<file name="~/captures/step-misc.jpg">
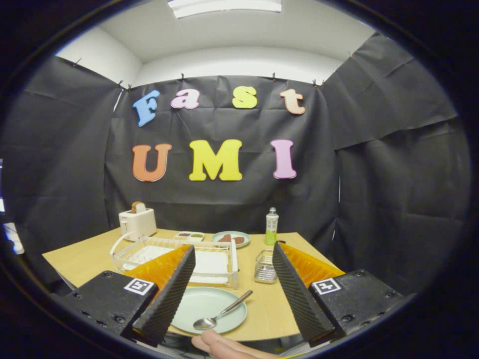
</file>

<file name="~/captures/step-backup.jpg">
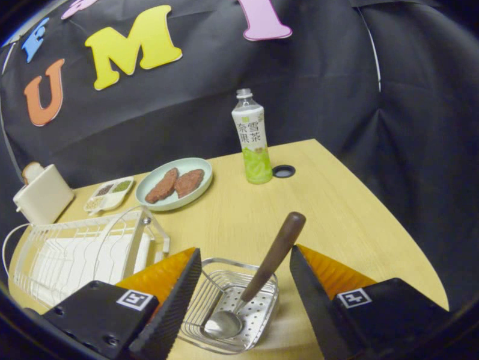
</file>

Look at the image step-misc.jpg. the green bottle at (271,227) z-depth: 73 cm
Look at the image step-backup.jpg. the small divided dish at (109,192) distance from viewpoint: 48 cm
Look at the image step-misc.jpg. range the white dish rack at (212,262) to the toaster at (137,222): 44 cm
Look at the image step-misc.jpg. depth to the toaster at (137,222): 65 cm
